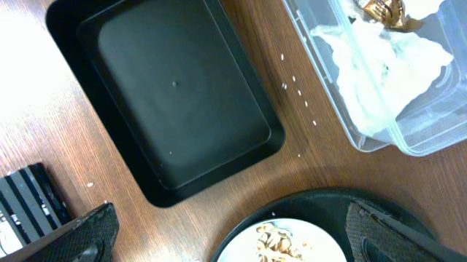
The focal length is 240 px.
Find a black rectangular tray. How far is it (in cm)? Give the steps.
Location: (153, 52)
Edge pixels: (97, 112), (238, 40)
Apparent size = √((238 - 97)² + (112 - 40)²) = 158 px
True size ≈ 19.6 cm
Distance = focal length × true size / apparent size = 240 × 19.6 / 158 = 29.8 cm
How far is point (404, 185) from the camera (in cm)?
33.6
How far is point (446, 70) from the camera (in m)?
0.319
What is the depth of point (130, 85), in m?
0.310
